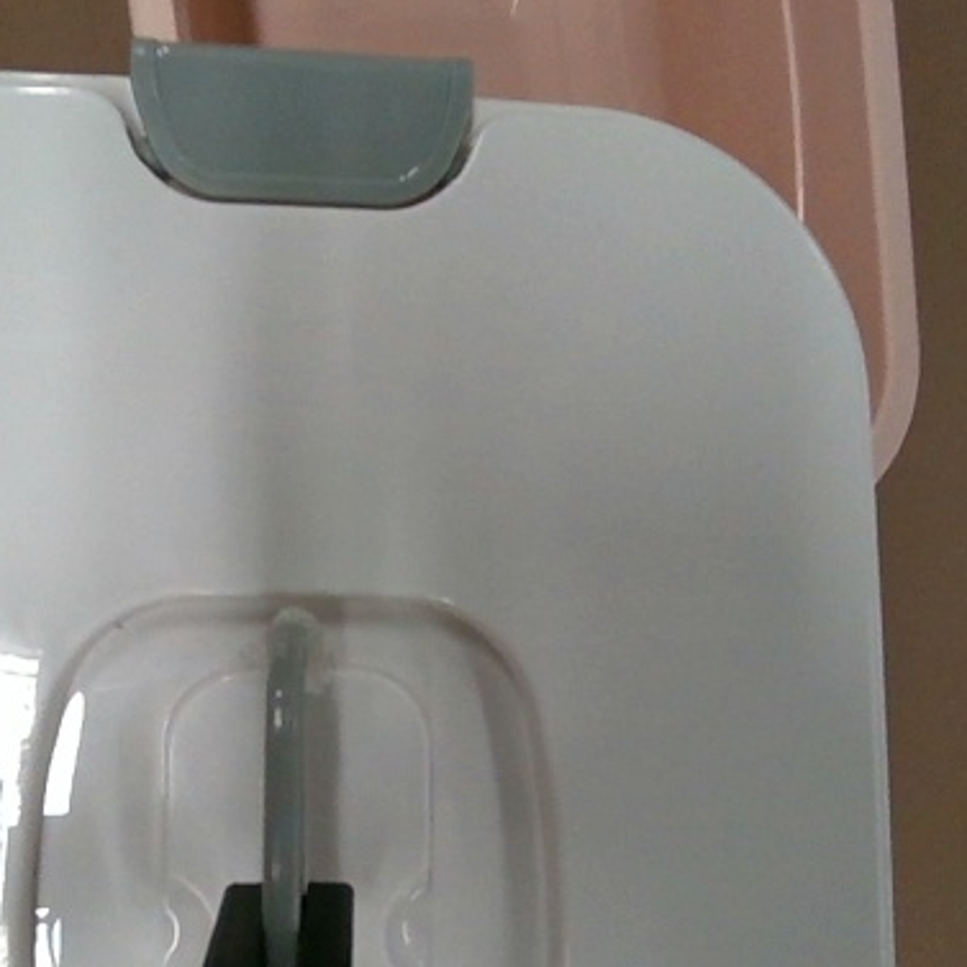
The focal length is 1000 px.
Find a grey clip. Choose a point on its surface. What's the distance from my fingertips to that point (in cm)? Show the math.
Where the fingertips would meet: at (284, 943), depth ≈ 16.4 cm
Grey clip: at (244, 121), depth ≈ 18.2 cm
Ahead = object depth - fingertip depth = 18.2 - 16.4 = 1.8 cm
Right of the fingertips ≈ -0.8 cm
Down from the fingertips ≈ -14.4 cm
Total distance = √(ahead² + right² + down²) = √(1.8² + (-0.8)² + (-14.4)²) = 14.5 cm
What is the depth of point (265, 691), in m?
0.18
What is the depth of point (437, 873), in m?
0.18
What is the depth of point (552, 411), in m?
0.19
